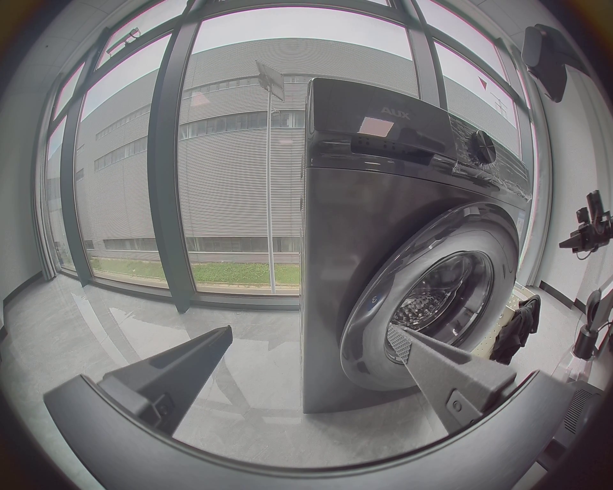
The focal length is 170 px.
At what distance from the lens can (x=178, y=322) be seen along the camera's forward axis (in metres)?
0.765

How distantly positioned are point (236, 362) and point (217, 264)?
22.13 inches

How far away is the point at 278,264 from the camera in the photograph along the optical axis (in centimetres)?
94.4

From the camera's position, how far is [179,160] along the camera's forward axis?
28.21 inches

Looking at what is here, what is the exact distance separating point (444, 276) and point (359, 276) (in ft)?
1.059

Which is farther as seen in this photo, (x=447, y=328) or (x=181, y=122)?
(x=181, y=122)

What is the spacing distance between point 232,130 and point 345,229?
2.825ft

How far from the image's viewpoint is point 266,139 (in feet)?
2.381

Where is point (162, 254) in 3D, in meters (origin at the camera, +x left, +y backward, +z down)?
(0.781, -0.726, 0.051)

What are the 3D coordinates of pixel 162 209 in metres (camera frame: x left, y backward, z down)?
(0.740, -0.673, -0.185)

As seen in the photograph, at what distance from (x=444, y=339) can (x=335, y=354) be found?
325mm

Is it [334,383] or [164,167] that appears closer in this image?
[334,383]

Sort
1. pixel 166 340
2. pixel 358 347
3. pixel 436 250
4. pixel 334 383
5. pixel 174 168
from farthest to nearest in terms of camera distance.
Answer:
pixel 174 168
pixel 166 340
pixel 334 383
pixel 358 347
pixel 436 250

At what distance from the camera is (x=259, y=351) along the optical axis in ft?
2.201

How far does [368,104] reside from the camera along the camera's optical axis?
0.155 meters

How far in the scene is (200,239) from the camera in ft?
2.855

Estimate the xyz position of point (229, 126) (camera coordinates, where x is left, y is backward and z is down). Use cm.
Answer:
(39.1, -68.8, -60.6)

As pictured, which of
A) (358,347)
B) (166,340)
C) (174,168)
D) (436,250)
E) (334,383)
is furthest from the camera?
(174,168)

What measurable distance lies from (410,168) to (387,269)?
5.31 inches

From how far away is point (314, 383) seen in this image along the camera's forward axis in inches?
12.65

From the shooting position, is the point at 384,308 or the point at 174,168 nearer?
the point at 384,308

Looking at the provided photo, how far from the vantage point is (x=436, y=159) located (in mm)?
174

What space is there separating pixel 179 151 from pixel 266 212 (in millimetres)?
619
